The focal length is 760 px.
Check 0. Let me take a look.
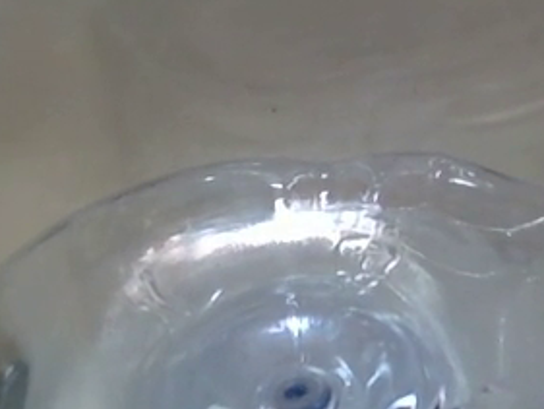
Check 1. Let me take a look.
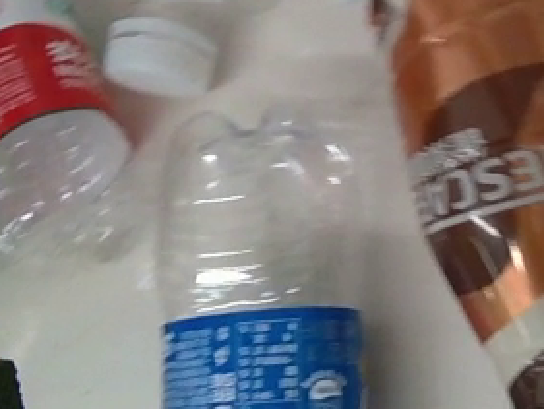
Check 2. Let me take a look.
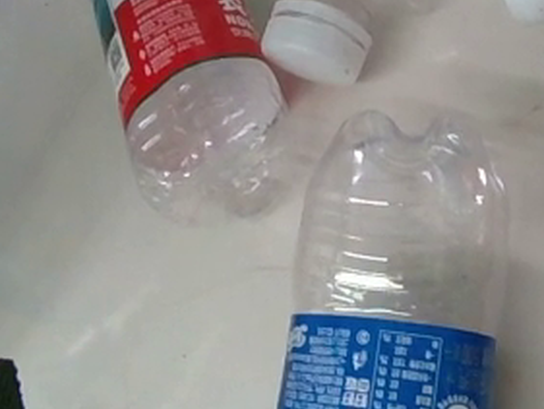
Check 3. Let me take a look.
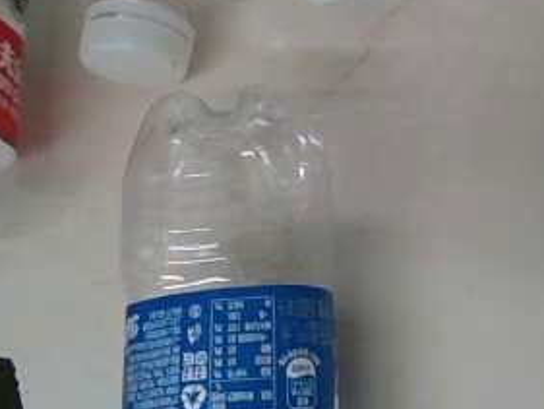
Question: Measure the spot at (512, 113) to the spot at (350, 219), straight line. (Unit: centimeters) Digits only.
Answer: 6.4

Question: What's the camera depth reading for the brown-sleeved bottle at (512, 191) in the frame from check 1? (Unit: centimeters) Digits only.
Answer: 17.0

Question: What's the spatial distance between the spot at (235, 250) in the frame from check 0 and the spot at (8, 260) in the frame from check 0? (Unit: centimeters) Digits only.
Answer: 2.5

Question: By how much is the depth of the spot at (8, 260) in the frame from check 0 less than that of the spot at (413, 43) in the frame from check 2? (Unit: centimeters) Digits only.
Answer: 20.9

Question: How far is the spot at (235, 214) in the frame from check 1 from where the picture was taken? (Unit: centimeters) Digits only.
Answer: 23.1

